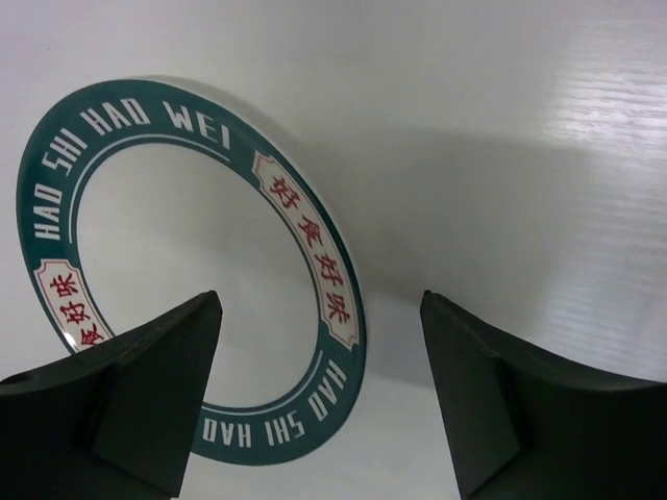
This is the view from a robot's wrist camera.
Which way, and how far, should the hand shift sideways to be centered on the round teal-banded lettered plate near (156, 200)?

My estimate is 0.070 meters left.

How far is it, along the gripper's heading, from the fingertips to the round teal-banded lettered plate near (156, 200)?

About 0.046 meters, forward only.

